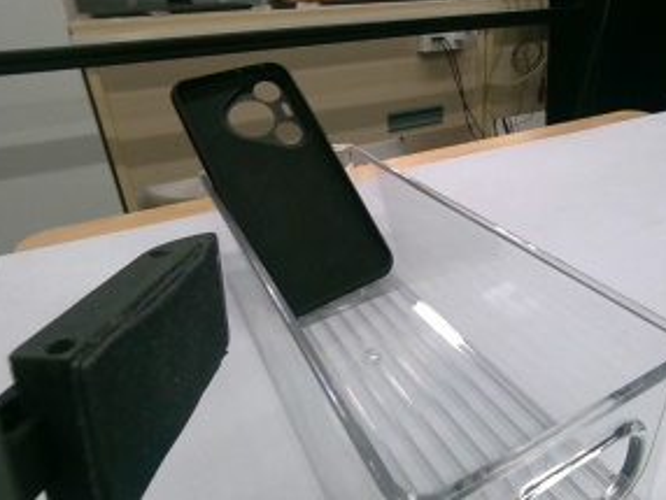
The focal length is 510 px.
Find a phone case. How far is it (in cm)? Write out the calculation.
Position in the image: (282, 184)
Opposite edges: (227, 209), (332, 150)
Apparent span = √((332 - 227)² + (209 - 150)²) = 120 px
Real span ≈ 7.7 cm
Depth = focal length × real span / apparent span = 510 × 7.7 / 120 = 32.7 cm
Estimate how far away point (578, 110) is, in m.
1.565
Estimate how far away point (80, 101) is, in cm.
119.4
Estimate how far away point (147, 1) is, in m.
1.800
